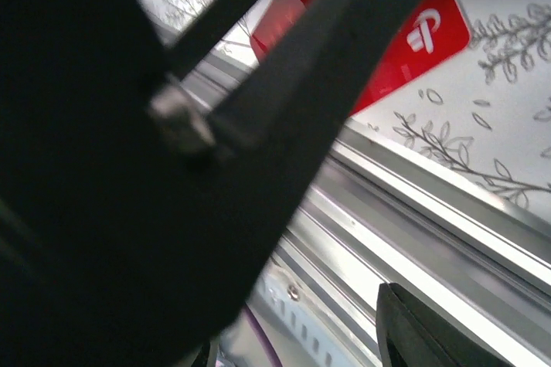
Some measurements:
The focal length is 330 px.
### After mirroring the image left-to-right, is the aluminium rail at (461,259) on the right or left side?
left

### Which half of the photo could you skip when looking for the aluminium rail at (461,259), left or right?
left

